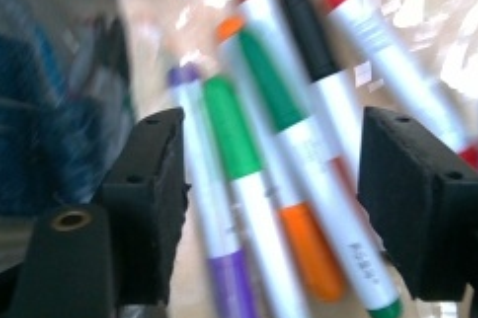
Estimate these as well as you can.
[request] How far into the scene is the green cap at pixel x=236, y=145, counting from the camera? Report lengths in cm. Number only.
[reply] 19.1
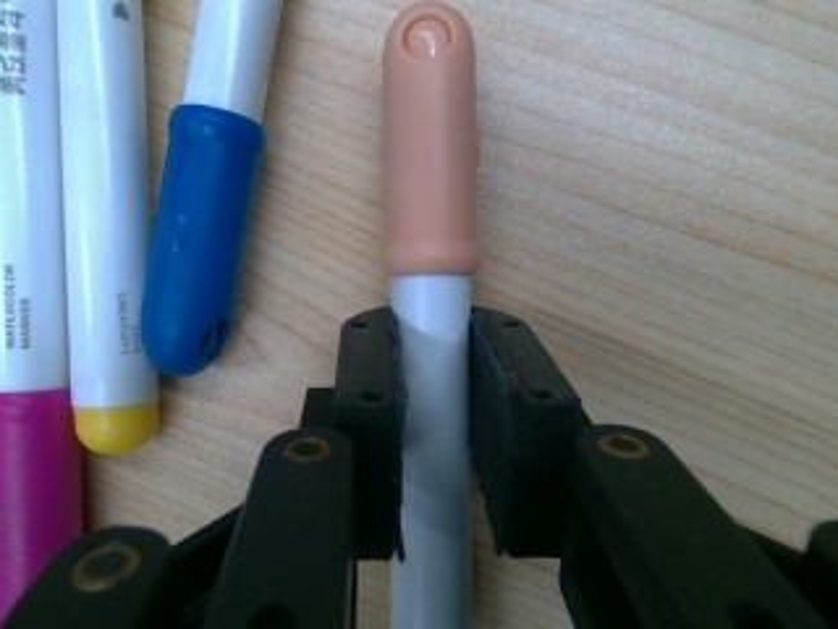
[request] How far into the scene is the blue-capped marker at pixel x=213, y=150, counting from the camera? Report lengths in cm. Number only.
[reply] 9.8
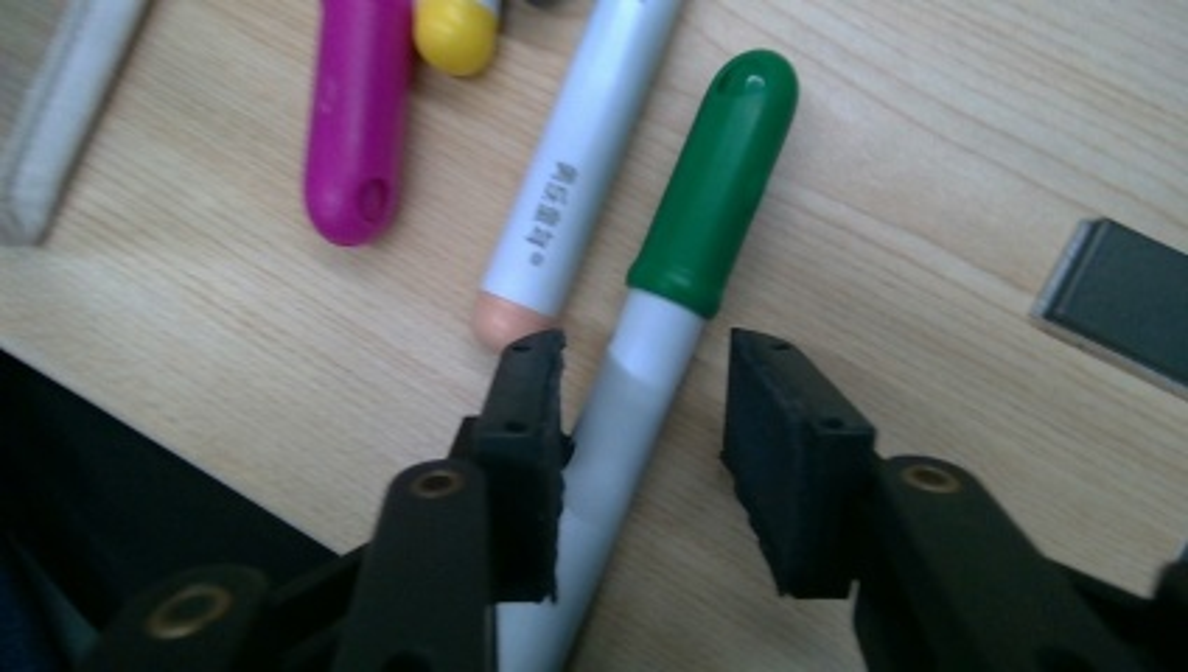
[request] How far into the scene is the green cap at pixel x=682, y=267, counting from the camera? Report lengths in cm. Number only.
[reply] 10.6
